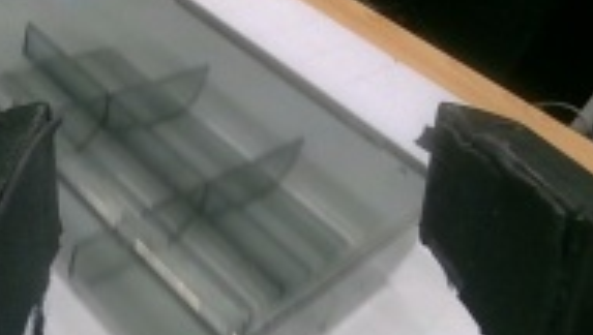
- Does the camera see the surface at [209, 141] at a greater distance than the surface at [215, 203]?
- Yep.
- The surface at [147, 35] nearer to the lens than the surface at [32, 91]?
- Nope.
- what's the real distance the surface at [138, 122] to the surface at [119, 221]
Measure in inches.
- 4.3 in.
- I'm trying to figure out how much farther back the surface at [268, 38] is than the surface at [119, 221]. Any idea? Measure in inches.
- 8.8 in.
